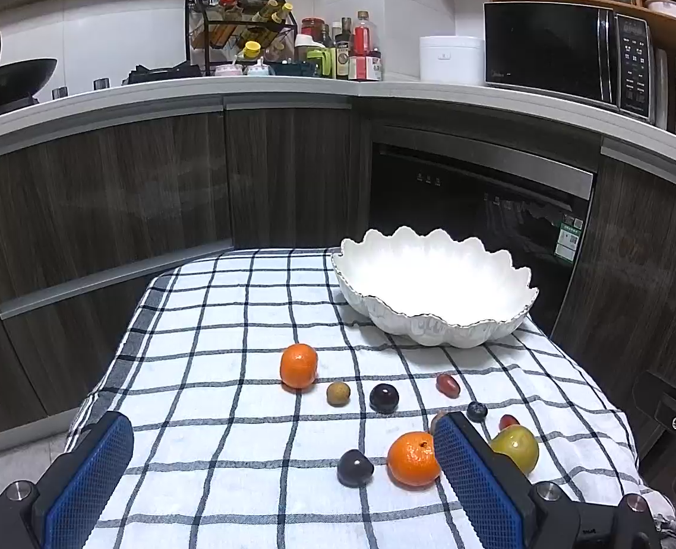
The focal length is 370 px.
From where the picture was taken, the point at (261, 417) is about 12 inches away.
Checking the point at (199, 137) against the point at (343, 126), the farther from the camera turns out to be the point at (343, 126).
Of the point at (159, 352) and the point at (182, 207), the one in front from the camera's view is the point at (159, 352).
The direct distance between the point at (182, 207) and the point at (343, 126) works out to 19 inches.
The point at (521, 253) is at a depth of 27 inches.
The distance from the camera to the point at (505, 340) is 17 inches.
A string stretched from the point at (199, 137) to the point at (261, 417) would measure 25 inches.
